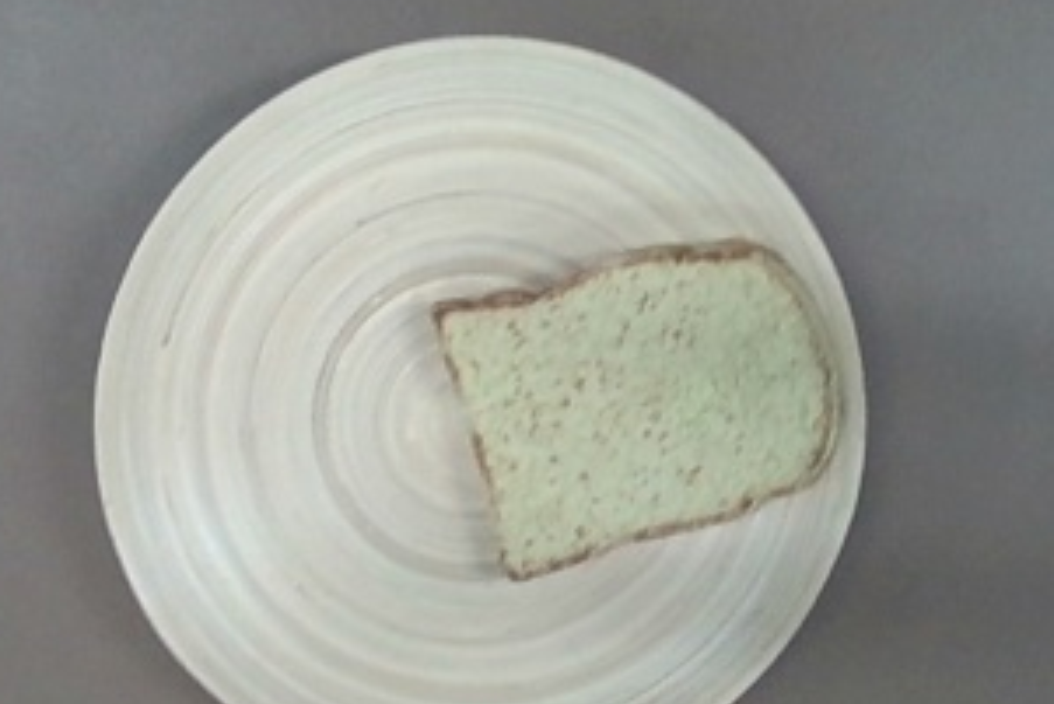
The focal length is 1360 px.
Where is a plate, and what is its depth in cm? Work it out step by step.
Pixel: (292, 485)
Edge pixels: (96, 416), (863, 416)
Apparent size = 863 - 96 = 767 px
Real size ≈ 29.8 cm
Depth = focal length · real size / apparent size = 1360 · 29.8 / 767 = 52.8 cm
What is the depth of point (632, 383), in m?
0.530
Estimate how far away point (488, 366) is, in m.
0.538
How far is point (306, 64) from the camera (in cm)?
54.4
